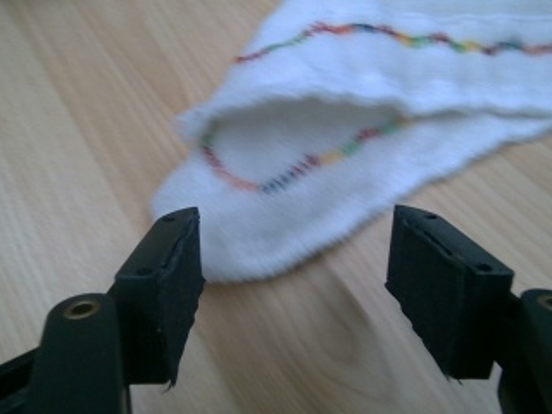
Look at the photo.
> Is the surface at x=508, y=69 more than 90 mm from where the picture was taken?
yes
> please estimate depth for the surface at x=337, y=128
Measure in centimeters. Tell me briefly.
The surface at x=337, y=128 appears at a camera distance of 13.7 cm.
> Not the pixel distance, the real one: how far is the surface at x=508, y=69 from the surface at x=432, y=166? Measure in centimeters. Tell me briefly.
The surface at x=432, y=166 lies at a distance from the surface at x=508, y=69 of about 6.0 cm.
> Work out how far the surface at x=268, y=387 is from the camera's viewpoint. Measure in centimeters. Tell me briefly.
The estimated depth of the surface at x=268, y=387 from the camera is 10.7 cm.
